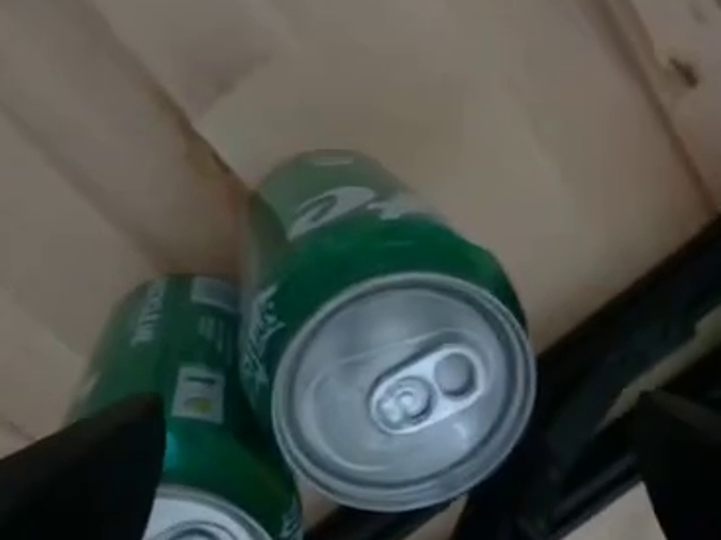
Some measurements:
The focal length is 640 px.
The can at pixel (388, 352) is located 1.6 centimeters from the end effector's fingertips.
